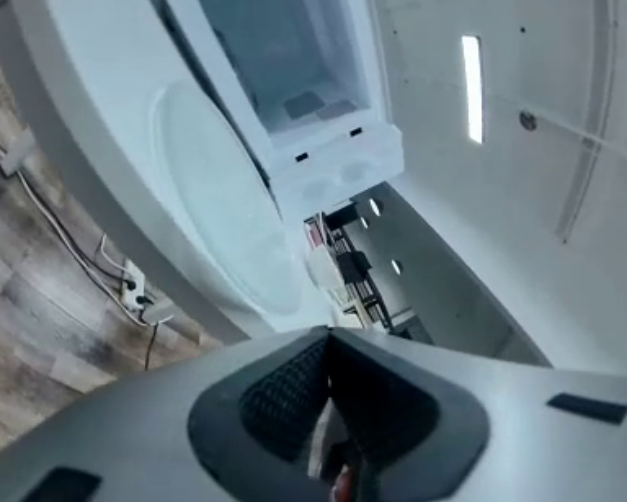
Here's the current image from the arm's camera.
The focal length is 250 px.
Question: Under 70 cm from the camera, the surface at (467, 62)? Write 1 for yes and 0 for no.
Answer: 0

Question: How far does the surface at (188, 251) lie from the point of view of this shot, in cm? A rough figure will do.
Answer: 14 cm

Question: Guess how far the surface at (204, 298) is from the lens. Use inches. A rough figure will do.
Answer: 7 in

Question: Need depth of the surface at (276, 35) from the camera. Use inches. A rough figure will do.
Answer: 15 in

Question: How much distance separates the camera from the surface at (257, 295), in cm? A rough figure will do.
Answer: 19 cm

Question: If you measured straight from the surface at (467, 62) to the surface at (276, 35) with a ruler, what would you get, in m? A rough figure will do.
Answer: 2.49 m

